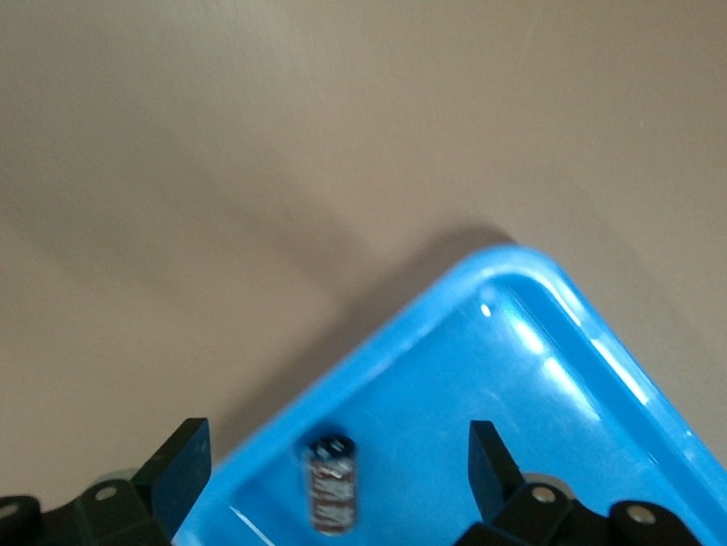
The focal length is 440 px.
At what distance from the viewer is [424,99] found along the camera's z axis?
230mm

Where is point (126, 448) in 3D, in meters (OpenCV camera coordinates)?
(-0.148, 0.105, 0.268)

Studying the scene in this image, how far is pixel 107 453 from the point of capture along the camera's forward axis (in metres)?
0.269

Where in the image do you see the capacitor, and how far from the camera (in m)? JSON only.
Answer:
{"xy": [331, 484], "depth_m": 0.232}

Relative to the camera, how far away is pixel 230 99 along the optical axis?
0.231 m

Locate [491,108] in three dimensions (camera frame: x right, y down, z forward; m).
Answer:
(0.065, -0.089, 0.231)

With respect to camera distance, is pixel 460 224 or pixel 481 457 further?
pixel 460 224

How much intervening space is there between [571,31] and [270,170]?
17.1 cm

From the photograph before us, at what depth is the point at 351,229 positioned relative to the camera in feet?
0.797

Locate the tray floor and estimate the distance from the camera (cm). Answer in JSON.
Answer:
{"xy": [545, 388], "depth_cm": 25.4}

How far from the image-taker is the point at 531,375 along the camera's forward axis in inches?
9.95

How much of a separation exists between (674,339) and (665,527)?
0.654 feet

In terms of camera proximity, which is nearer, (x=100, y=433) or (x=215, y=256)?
(x=215, y=256)

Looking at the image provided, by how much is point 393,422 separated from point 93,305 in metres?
0.187

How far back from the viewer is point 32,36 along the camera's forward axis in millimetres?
226

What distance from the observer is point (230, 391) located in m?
0.261

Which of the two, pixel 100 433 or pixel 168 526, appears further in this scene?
pixel 100 433

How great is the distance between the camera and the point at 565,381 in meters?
0.253

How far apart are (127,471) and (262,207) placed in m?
0.183
